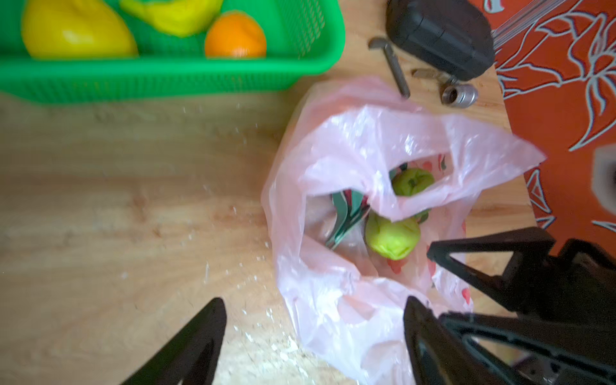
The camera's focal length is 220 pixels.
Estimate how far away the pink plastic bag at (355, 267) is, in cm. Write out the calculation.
Real span ≈ 21.3 cm
Edges: (315, 353), (429, 114)
Span in the image = √((429 - 315)² + (353 - 114)²) = 265 px
Depth = focal length × real span / span in the image = 220 × 21.3 / 265 = 17.7 cm
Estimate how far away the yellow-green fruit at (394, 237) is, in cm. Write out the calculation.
Real span ≈ 6.7 cm
Edges: (365, 233), (418, 241)
Span in the image = √((418 - 365)² + (241 - 233)²) = 54 px
Depth = focal length × real span / span in the image = 220 × 6.7 / 54 = 27.3 cm
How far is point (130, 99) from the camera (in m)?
0.248
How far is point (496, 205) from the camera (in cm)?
47.0
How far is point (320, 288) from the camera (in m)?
0.174
